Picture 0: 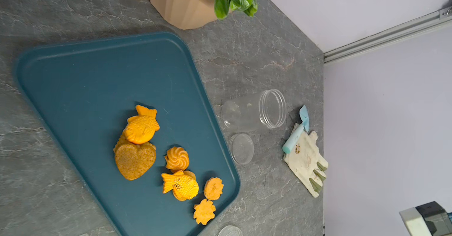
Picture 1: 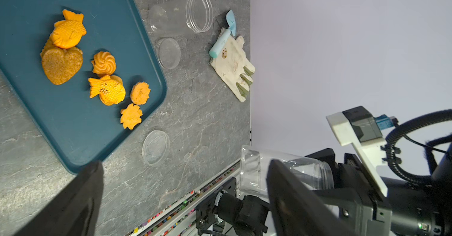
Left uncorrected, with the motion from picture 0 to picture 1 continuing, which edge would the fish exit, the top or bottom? top
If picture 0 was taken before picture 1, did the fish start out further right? yes
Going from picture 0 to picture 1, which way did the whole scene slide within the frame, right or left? left
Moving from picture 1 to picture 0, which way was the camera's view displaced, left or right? left
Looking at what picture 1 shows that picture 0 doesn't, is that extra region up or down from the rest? down
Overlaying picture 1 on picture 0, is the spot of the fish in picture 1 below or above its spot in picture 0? above
